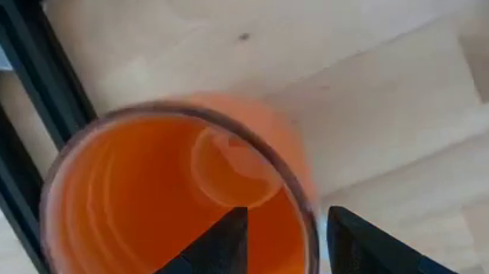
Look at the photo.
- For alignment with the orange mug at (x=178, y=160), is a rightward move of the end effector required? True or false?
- false
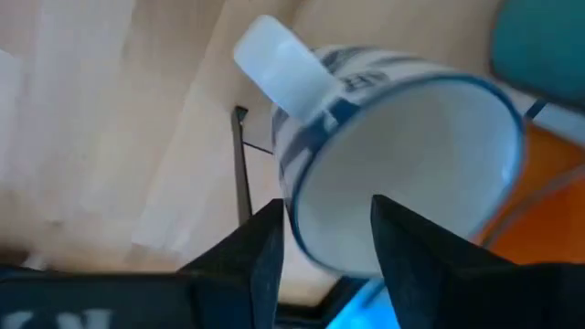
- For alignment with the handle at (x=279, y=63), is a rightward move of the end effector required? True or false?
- false
